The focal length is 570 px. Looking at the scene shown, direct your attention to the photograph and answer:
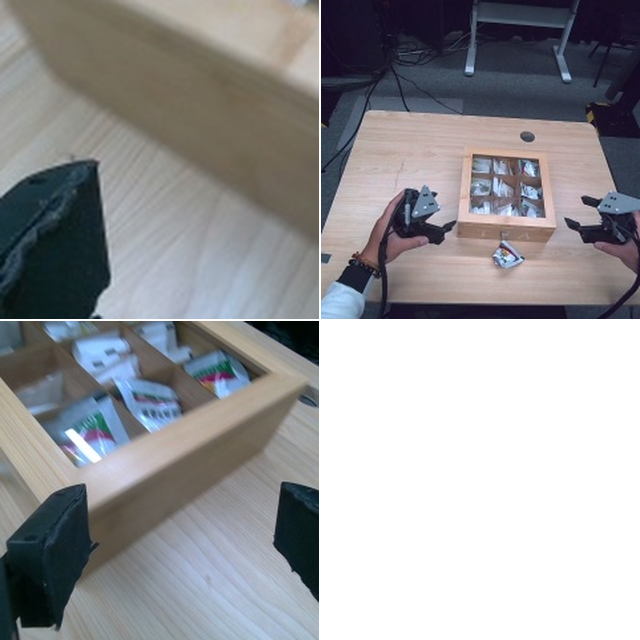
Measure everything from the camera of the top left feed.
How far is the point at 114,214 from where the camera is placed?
0.802 ft

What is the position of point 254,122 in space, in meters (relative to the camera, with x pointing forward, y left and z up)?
(0.172, -0.029, 0.011)

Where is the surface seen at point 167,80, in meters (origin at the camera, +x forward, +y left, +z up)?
(0.199, -0.004, 0.026)

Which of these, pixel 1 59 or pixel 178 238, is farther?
pixel 1 59

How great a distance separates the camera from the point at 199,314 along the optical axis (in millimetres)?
204

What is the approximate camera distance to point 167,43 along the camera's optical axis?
181mm

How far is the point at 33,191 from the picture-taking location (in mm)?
93

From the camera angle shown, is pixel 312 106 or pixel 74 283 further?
pixel 312 106

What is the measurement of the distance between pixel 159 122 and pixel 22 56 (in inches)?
4.82

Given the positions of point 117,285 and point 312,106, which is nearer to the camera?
point 312,106

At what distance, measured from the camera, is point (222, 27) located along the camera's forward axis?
0.530 ft

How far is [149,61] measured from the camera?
0.658ft

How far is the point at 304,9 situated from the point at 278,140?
0.038 m

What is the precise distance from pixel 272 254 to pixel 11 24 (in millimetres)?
217

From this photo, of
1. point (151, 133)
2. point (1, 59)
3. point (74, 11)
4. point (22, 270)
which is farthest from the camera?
point (1, 59)

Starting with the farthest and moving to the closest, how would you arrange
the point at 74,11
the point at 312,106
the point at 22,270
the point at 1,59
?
1. the point at 1,59
2. the point at 74,11
3. the point at 312,106
4. the point at 22,270

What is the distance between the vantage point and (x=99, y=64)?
0.790ft

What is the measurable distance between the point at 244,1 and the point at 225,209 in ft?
0.296

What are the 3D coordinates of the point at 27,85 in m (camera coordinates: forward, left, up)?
(0.313, 0.064, 0.036)

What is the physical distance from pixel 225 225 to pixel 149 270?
3.4 cm

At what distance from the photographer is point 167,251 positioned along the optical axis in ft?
0.739

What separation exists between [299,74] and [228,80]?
1.14 inches

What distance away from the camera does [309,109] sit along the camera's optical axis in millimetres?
144
